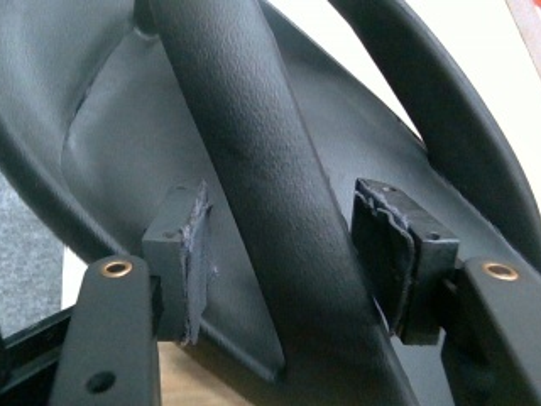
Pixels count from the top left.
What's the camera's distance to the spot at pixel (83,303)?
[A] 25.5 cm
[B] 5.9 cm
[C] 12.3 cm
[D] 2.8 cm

[B]

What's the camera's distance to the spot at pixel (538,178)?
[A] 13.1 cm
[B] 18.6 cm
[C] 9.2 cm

[B]

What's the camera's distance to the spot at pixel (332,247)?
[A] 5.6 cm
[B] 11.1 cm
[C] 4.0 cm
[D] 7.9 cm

[D]

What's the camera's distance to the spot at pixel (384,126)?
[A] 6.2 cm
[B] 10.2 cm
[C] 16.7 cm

[C]

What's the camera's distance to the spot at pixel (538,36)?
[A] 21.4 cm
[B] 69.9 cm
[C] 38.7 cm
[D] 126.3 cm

[A]

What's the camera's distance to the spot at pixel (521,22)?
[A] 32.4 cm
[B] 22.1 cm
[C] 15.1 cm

[B]

